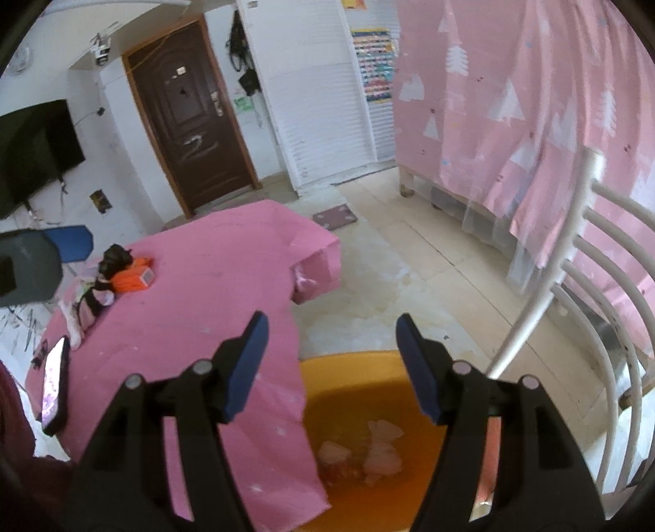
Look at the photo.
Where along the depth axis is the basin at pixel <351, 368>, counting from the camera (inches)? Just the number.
11.0
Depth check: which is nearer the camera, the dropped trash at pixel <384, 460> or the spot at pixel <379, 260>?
dropped trash at pixel <384, 460>
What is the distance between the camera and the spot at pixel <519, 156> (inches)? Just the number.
30.5
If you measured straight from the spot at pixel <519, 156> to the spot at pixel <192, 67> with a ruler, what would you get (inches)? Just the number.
103.0
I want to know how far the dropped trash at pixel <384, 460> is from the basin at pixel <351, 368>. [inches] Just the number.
7.4
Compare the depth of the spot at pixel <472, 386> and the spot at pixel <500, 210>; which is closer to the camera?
spot at pixel <472, 386>
